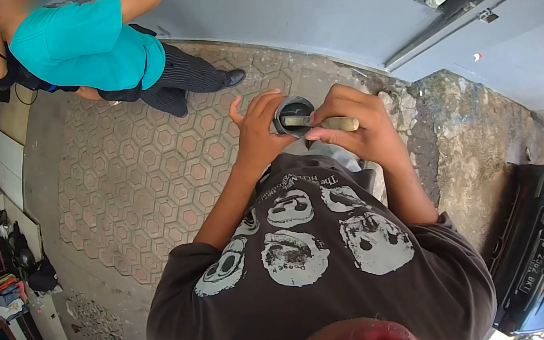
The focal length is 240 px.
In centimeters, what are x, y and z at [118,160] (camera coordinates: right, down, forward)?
(-112.5, -4.4, 151.0)

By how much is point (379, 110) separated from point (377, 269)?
177 millimetres

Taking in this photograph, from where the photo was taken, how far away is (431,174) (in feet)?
5.05

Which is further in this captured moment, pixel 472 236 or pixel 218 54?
pixel 472 236

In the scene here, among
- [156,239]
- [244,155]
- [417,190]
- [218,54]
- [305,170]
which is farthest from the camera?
[156,239]

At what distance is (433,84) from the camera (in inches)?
55.99

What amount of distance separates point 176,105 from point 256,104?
3.760 ft

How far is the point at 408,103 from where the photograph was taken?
1.47 metres

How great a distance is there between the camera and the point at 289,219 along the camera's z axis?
36.7 cm

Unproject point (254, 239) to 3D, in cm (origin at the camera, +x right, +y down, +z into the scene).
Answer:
(-2.4, 9.4, 31.7)

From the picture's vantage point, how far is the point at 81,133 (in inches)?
57.62

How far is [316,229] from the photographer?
1.059 ft

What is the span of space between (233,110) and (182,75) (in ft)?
1.98

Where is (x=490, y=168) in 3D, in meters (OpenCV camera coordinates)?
(1.974, 0.056, 1.508)

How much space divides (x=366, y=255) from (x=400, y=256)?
40 mm

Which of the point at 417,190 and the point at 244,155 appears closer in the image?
the point at 417,190

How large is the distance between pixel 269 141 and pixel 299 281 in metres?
0.24

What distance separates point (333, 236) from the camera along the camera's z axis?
0.30 meters

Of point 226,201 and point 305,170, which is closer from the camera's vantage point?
point 226,201

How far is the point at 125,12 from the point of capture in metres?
0.41

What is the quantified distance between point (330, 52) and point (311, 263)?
1436mm

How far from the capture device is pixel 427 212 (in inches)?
14.20

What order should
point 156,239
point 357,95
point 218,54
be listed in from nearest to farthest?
1. point 357,95
2. point 218,54
3. point 156,239
